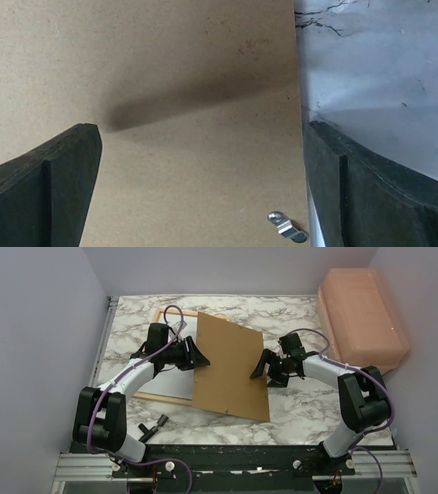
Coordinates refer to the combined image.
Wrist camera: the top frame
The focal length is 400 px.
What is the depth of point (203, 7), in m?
0.13
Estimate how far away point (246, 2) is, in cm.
12.9
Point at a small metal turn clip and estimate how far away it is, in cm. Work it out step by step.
Location: (286, 227)
Edges: (269, 213), (304, 242)
Apparent size = √((304 - 269)² + (242 - 213)²) = 45 px
Physical size ≈ 2.2 cm
Distance from the camera = focal length × physical size / apparent size = 400 × 2.2 / 45 = 19.6 cm
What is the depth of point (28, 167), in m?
0.10
